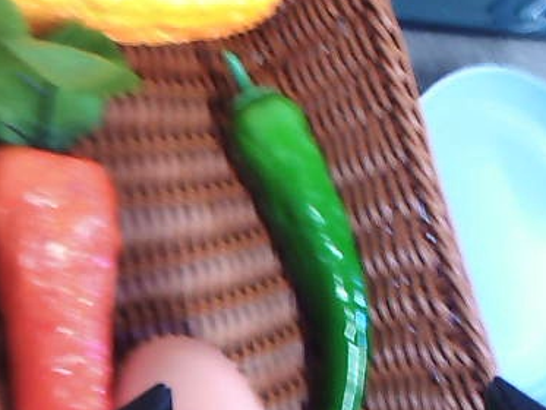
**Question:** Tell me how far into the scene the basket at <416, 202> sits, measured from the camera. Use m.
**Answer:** 0.268 m

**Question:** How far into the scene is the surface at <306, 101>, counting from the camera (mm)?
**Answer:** 294 mm

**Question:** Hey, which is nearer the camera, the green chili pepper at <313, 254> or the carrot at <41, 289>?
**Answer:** the carrot

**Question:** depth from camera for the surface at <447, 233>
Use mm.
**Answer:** 263 mm

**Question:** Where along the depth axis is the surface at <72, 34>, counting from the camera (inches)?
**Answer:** 8.4 in

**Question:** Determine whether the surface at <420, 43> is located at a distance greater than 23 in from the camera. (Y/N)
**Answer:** N

